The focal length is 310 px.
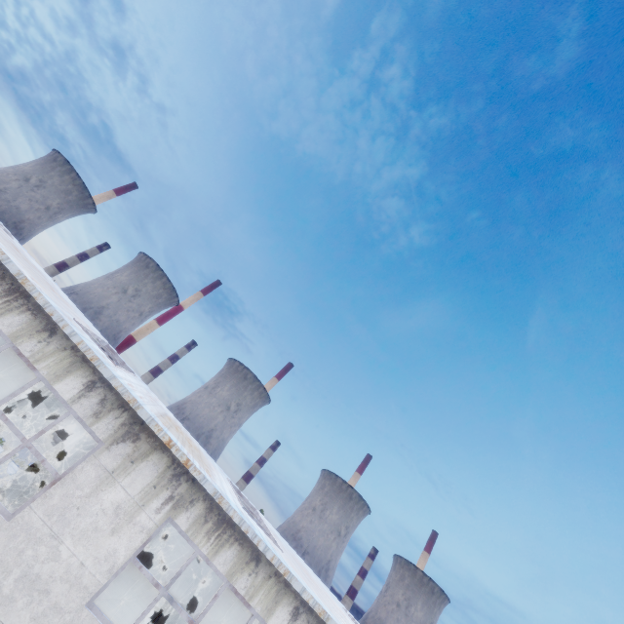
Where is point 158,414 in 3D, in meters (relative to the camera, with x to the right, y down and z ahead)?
(-4.78, 3.20, 9.70)

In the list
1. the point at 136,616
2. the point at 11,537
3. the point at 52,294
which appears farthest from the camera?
the point at 136,616

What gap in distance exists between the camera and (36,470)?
62.0 feet

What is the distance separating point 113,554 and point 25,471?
17590 millimetres

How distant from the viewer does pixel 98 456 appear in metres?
7.59

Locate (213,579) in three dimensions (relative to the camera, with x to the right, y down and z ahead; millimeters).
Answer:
(-6527, 17652, 20578)

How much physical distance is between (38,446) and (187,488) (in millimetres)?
33728

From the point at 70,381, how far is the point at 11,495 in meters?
17.7

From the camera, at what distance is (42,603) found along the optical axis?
253 inches

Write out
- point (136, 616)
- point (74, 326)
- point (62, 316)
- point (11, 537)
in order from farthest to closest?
point (136, 616) > point (74, 326) > point (62, 316) > point (11, 537)

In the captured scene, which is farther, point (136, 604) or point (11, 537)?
point (136, 604)

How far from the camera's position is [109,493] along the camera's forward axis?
745 centimetres

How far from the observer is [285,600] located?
8.23 meters

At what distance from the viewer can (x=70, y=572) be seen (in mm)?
6746

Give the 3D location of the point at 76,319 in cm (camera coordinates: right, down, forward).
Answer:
(-798, 25, 1057)

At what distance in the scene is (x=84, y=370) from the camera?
26.3 feet

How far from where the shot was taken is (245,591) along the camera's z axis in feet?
26.0

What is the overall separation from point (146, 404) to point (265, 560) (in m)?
5.41

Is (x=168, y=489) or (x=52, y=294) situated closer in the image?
(x=168, y=489)

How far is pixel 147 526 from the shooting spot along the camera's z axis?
24.8 feet

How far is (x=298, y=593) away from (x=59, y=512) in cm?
629

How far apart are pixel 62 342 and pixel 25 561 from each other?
4689mm

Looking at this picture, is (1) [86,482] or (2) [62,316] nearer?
(1) [86,482]
